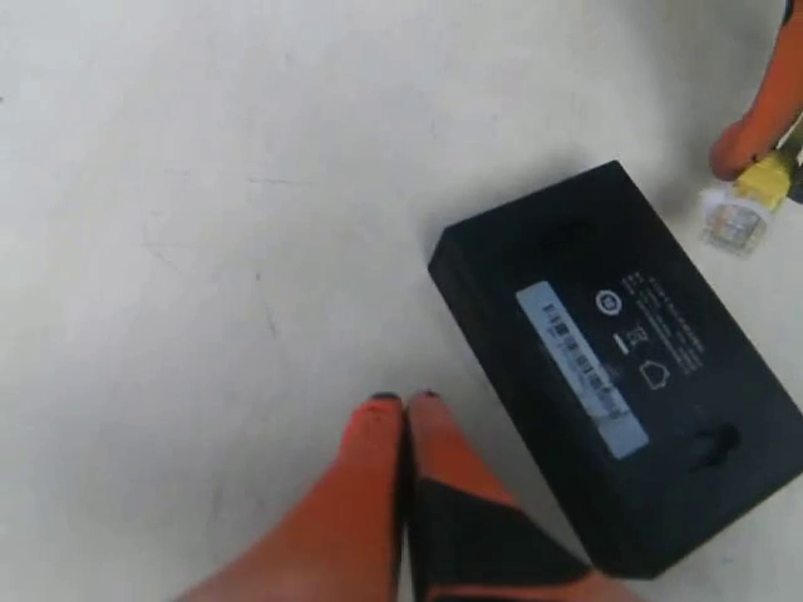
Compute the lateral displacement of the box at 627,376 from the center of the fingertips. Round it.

right by 5 cm

